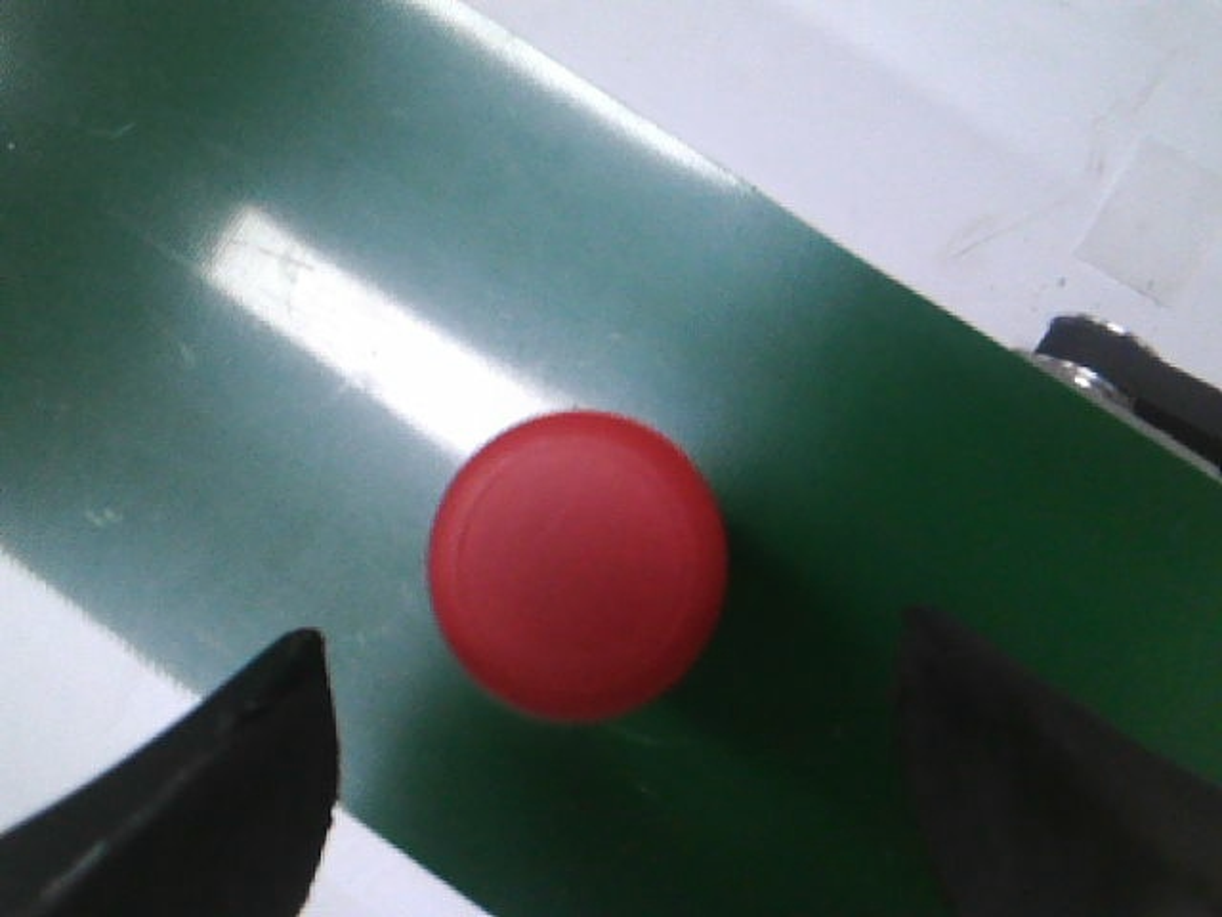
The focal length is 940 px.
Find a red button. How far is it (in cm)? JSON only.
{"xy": [579, 545], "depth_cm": 11.7}
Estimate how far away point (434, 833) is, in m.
0.186
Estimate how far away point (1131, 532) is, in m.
0.187
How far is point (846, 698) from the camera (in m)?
0.187
